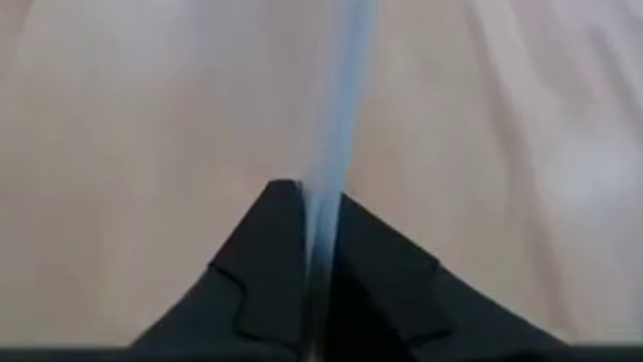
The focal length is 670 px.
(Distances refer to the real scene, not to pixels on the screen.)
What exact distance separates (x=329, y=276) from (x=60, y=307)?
0.120 metres

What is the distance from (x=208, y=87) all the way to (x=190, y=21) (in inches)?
1.34

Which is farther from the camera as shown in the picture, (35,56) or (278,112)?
(278,112)

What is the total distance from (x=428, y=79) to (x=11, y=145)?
200mm

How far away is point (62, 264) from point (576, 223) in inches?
9.12

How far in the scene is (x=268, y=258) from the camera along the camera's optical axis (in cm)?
7.7

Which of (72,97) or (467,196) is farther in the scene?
(467,196)

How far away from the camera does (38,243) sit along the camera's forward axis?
0.181 m

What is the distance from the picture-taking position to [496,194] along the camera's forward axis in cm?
30.2

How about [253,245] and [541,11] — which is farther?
[541,11]

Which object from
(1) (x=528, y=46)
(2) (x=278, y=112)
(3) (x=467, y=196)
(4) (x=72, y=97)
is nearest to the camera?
(4) (x=72, y=97)

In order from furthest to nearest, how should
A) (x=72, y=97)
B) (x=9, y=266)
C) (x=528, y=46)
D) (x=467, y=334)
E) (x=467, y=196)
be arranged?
(x=528, y=46) → (x=467, y=196) → (x=72, y=97) → (x=9, y=266) → (x=467, y=334)

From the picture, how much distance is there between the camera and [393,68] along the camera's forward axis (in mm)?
314

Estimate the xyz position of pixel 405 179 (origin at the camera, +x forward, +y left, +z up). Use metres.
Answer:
(0.277, -0.033, 0.001)

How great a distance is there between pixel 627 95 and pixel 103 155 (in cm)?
32.9

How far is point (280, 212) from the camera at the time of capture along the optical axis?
9.1 cm

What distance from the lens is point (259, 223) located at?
0.087 m

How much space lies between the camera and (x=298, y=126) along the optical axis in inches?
10.32

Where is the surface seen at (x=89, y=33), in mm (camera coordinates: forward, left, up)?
(230, 85, 53)

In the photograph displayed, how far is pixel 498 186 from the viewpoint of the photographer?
30.7 centimetres

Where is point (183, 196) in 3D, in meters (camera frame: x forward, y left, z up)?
(0.215, 0.045, -0.005)

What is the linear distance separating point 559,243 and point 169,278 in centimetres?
18.2

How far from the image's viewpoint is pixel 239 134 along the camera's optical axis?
24.3cm
